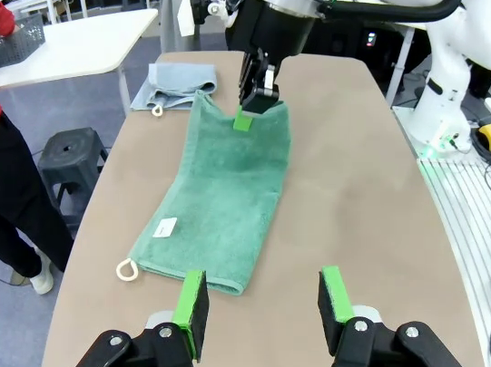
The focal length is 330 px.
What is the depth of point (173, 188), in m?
0.528
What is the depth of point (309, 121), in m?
0.672
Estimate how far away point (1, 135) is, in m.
0.657
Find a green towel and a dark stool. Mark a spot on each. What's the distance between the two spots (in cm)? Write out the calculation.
Green towel: pixel (223, 192), depth: about 52.9 cm
Dark stool: pixel (72, 150), depth: about 127.1 cm
Gap in the image plane: about 79.8 cm
Depth gap = 127.1 - 52.9 = 74.2 cm
Straight-line distance = sqrt(gap in the image plane^2 + depth gap^2) = sqrt(79.8^2 + 74.2^2) = 109.0 cm
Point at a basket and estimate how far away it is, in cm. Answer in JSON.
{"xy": [13, 43], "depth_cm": 86.1}
